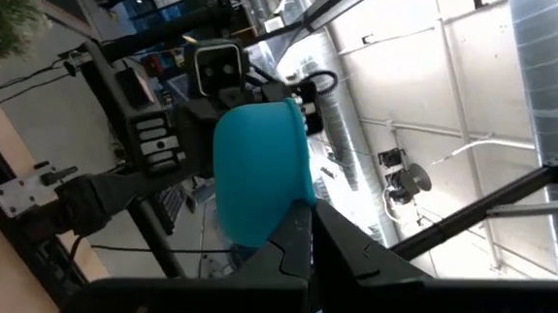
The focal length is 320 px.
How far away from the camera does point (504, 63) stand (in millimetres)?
2168

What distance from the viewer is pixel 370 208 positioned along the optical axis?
439.5 centimetres

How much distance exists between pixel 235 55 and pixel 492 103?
269.8cm

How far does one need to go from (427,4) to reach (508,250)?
2.321 meters

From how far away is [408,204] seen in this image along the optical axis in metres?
3.929

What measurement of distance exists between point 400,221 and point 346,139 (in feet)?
4.199

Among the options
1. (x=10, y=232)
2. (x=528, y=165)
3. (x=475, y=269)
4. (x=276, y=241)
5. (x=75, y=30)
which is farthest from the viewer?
(x=75, y=30)

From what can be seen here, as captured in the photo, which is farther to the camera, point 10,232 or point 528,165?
point 528,165

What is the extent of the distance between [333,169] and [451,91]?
7.532ft

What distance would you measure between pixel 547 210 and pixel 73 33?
4.368 metres

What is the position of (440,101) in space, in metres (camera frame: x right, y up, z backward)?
(1.493, 0.510, -2.906)

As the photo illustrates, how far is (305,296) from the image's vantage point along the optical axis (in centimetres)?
3.4

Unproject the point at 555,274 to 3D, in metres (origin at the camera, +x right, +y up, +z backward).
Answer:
(2.218, -0.950, -2.456)

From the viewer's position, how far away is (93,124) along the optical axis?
3.019 meters

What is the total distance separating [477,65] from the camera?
236.6 cm

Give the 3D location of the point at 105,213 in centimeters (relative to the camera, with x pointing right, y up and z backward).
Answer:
(-27.7, -9.2, -49.6)

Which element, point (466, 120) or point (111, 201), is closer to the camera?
point (111, 201)

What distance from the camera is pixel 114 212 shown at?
1.663 ft

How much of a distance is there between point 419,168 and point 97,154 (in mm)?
2743

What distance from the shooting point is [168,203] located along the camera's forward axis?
3.330ft

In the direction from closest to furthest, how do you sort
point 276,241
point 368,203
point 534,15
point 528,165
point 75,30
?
point 276,241, point 534,15, point 528,165, point 75,30, point 368,203

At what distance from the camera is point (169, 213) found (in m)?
0.982

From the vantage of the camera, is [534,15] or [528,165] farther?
[528,165]
